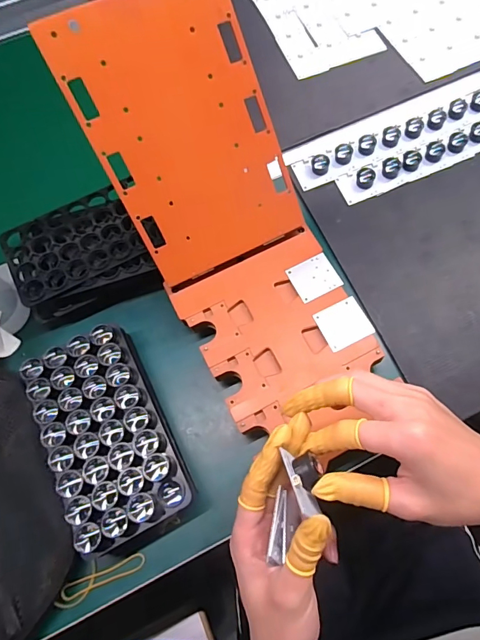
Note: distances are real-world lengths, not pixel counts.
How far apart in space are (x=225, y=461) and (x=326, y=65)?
1.779 feet

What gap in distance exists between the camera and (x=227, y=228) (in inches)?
16.75

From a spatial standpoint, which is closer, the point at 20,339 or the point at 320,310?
the point at 320,310

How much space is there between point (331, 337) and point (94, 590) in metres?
0.318

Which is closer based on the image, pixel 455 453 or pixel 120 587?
pixel 455 453

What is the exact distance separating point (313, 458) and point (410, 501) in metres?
0.066

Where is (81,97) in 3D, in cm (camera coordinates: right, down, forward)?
(-12.9, -18.5, 36.1)

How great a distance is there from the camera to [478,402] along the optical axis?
378mm

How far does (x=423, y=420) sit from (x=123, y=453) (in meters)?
0.255

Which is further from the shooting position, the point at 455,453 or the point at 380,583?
the point at 380,583

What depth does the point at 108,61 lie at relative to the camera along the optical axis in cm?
35.4

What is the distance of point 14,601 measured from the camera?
37.6 centimetres

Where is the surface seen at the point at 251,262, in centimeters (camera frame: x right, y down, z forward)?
(1.5, -6.1, 44.3)

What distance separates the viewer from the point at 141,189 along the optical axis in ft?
1.293

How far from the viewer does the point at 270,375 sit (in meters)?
0.398

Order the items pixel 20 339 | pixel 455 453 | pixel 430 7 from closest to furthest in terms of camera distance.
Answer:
pixel 455 453, pixel 20 339, pixel 430 7

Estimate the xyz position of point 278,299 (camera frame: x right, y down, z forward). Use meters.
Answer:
(0.043, -0.021, 0.426)

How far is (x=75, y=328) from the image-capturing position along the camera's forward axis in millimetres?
483

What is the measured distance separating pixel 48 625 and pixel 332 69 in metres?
0.714

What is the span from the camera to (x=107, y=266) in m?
0.452

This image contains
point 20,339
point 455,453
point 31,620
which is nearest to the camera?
point 455,453

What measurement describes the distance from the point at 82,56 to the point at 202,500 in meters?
0.399

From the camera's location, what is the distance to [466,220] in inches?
18.36
